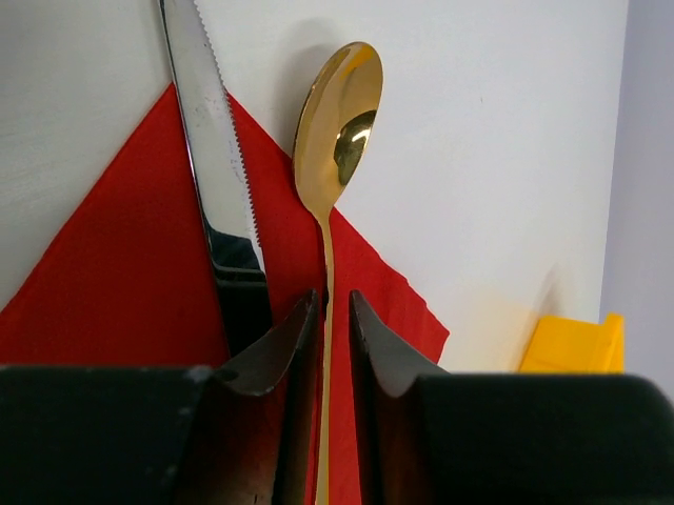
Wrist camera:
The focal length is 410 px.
To push the silver knife seen at x=218, y=170 off the farther of the photo's left and right edges, which side of it do I poke, right or left?
[a] right
[b] left
b
In the camera's view, which way would the gold spoon seen at x=344, y=94 need to slide to line up with the silver knife seen at x=218, y=170: right or left?
[a] left
[b] right
a
After a vertical flip (top swapped with bottom), which half of the image would the part of the red paper napkin seen at x=118, y=294 be in, left or right?
[a] right
[b] left
b
